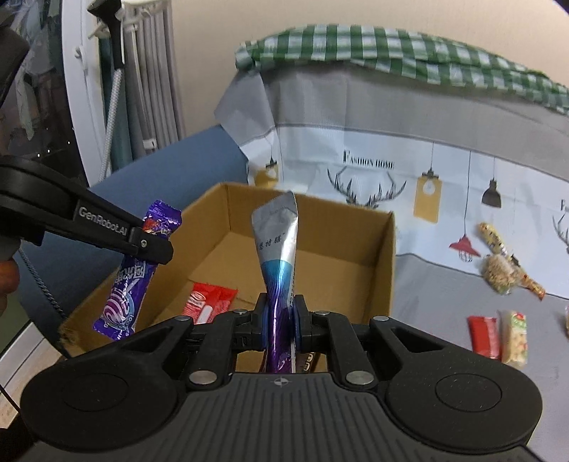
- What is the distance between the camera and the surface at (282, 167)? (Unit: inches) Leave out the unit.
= 25.3
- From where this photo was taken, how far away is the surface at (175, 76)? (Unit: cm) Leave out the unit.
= 85.8
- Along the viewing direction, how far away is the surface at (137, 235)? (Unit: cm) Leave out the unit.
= 15.1
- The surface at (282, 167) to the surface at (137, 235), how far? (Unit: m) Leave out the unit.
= 0.529
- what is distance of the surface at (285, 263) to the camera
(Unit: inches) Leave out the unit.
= 5.2
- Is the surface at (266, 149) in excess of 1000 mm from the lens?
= nope
